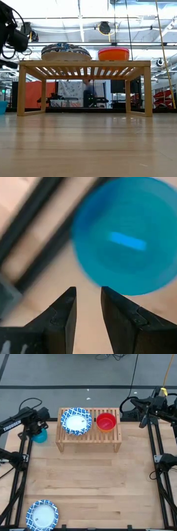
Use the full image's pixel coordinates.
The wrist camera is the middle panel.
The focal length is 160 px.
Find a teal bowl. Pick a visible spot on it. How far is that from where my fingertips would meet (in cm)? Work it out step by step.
Where the fingertips would meet: at (88, 294), depth ≈ 11.0 cm
Teal bowl: at (134, 235), depth ≈ 19.6 cm
Ahead = object depth - fingertip depth = 19.6 - 11.0 = 8.6 cm
Right of the fingertips ≈ 6.5 cm
Down from the fingertips ≈ -5.8 cm
Straight-line distance = sqrt(ahead^2 + right^2 + down^2) = sqrt(8.6^2 + 6.5^2 + (-5.8)^2) = 12.2 cm
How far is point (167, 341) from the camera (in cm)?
4.3
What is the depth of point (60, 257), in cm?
22.3
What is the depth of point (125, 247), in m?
0.200
